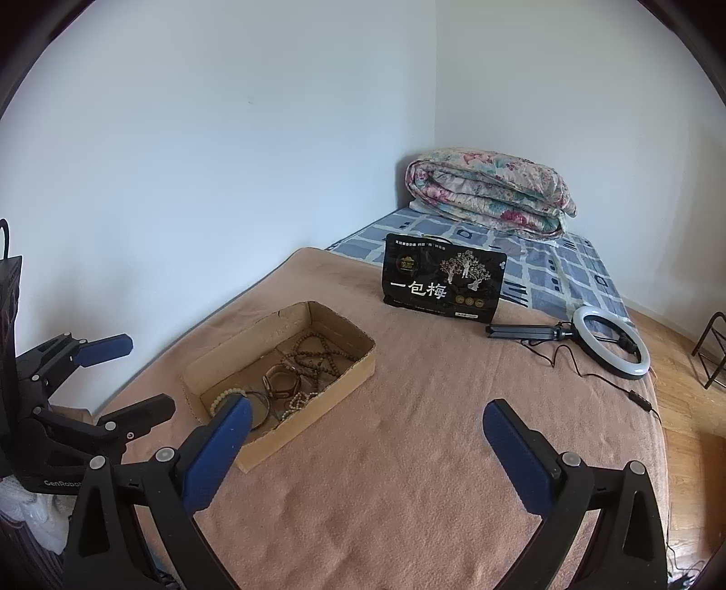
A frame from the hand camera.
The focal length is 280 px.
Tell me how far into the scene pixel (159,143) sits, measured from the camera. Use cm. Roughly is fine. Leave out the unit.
31

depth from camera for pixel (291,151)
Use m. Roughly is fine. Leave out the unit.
0.59

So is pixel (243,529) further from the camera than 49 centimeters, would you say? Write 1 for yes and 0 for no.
0

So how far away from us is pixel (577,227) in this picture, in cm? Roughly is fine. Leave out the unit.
119

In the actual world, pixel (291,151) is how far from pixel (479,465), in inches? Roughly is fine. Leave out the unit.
29

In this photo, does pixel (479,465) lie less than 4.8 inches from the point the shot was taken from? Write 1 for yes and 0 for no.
0

